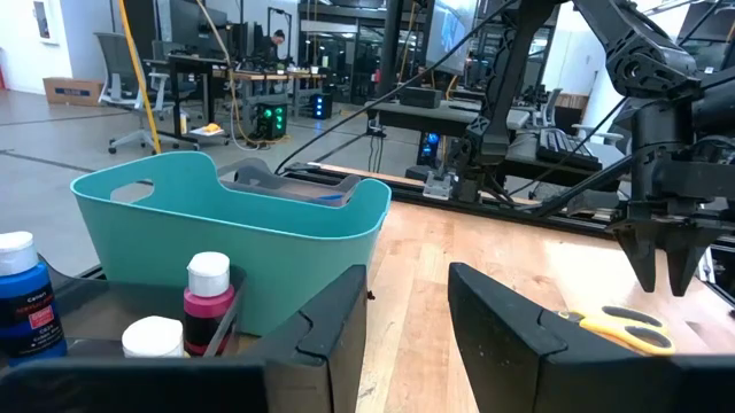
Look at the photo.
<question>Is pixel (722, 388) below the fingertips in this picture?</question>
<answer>yes</answer>
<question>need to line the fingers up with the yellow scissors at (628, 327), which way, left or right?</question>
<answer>right</answer>
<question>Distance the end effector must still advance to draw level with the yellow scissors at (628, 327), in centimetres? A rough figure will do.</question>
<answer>25</answer>
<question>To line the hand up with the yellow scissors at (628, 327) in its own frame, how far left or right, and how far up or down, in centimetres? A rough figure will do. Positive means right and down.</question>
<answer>[28, 21]</answer>
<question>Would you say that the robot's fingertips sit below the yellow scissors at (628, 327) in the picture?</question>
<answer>no</answer>
